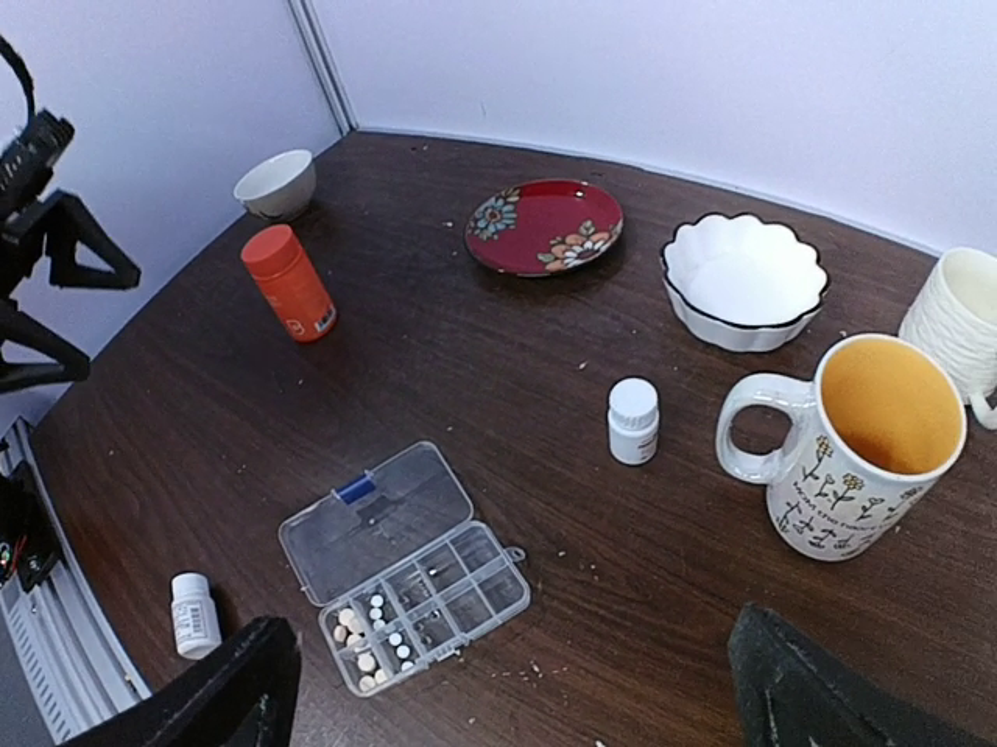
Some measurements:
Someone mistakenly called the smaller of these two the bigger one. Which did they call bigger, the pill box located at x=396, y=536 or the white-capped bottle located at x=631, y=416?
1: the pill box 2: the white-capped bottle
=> 2
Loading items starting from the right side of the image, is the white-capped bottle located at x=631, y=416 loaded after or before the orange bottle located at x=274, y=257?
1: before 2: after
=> 1
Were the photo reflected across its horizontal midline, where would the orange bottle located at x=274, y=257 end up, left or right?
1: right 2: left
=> 2
